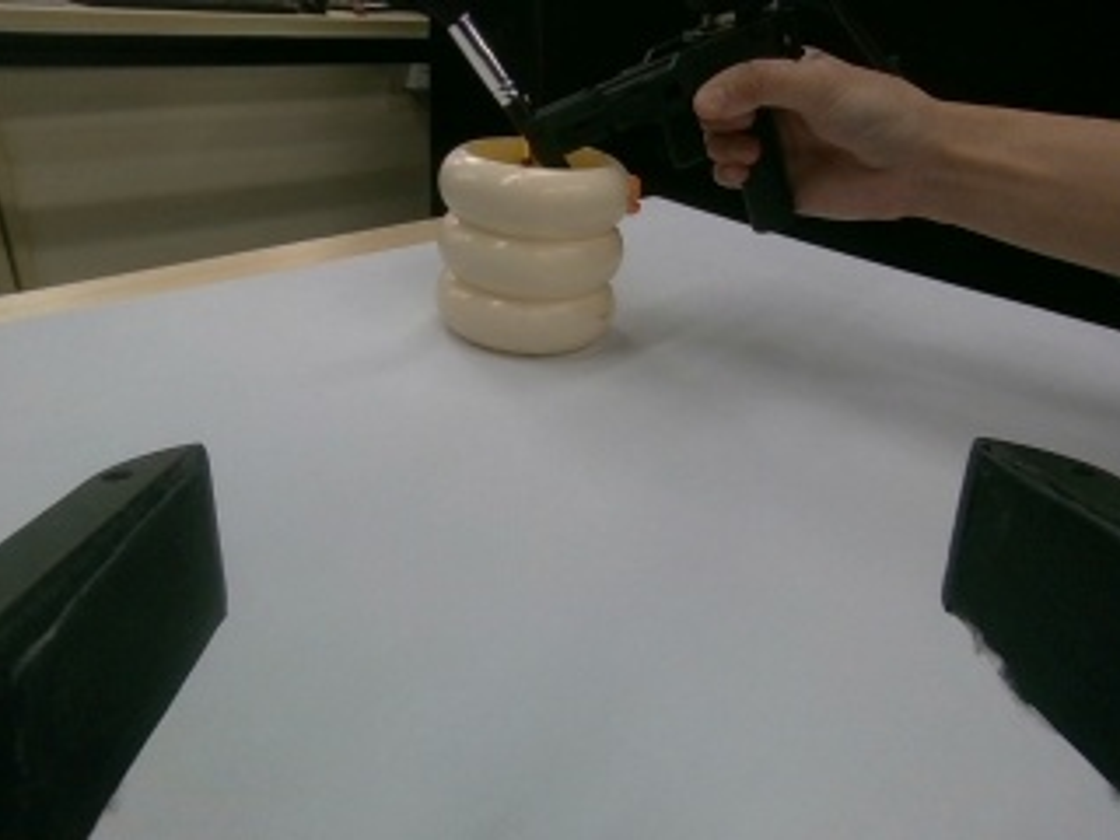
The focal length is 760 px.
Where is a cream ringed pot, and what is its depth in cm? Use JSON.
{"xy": [530, 236], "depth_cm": 37.7}
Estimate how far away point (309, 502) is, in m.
0.29
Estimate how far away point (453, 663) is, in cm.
22.7
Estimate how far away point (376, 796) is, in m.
0.19
